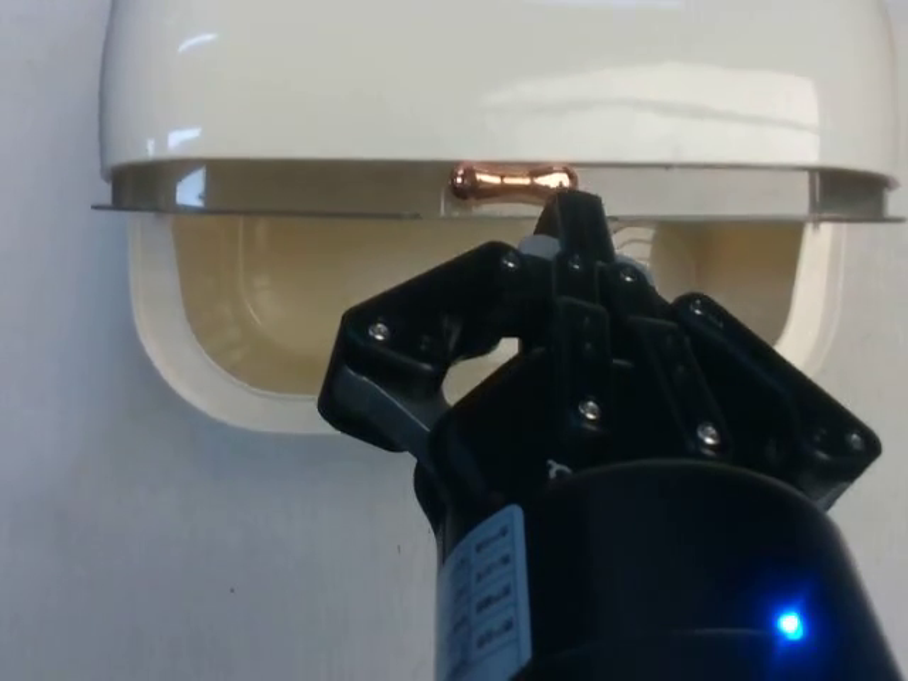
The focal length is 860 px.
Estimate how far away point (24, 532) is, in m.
0.586
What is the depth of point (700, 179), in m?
0.313
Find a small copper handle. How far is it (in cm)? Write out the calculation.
Location: (474, 180)
Endpoints: (450, 182), (578, 184)
Size in the image = sqrt((578 - 450)^2 + (184 - 182)^2) = 128 px
Physical size ≈ 4.5 cm
Depth = focal length * physical size / size in the image = 860 * 4.5 / 128 = 30.2 cm
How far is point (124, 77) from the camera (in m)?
0.308
